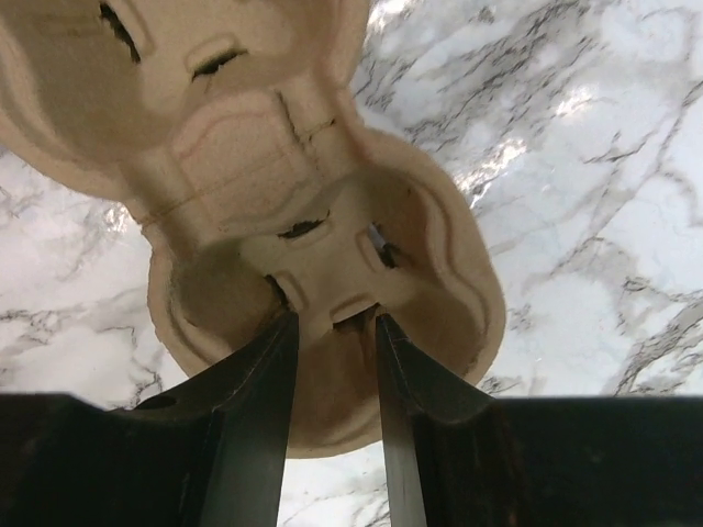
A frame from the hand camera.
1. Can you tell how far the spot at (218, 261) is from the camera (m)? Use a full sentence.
In camera coordinates, the spot at (218, 261) has a depth of 0.149 metres.
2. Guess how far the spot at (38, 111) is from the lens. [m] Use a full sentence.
The z-distance from the camera to the spot at (38, 111) is 0.113 metres.
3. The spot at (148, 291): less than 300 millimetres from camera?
Yes.
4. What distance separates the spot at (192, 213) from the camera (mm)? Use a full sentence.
The distance from the camera to the spot at (192, 213) is 129 millimetres.
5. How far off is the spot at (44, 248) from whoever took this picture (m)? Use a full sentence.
From the viewpoint of this photo, the spot at (44, 248) is 0.188 metres away.
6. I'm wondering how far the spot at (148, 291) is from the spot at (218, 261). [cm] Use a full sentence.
As the crow flies, the spot at (218, 261) to the spot at (148, 291) is 2.5 centimetres.
